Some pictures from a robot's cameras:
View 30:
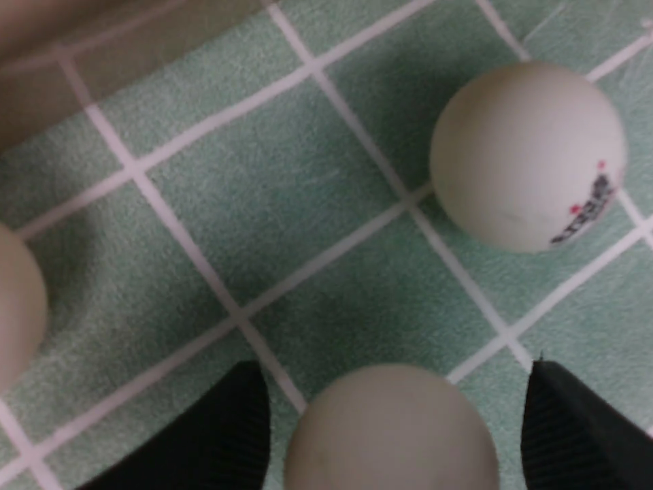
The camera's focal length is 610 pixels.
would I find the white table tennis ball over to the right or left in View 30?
right
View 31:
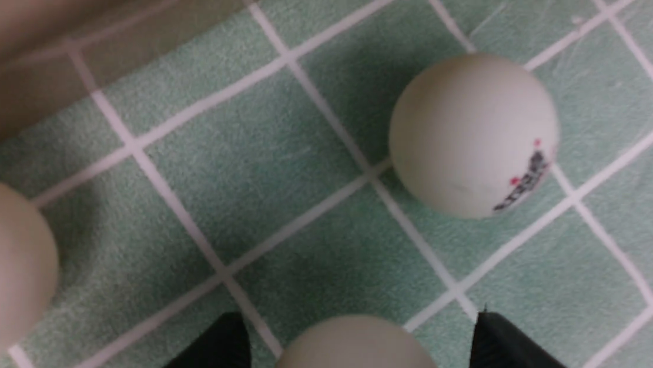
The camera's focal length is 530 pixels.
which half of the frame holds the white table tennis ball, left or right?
right
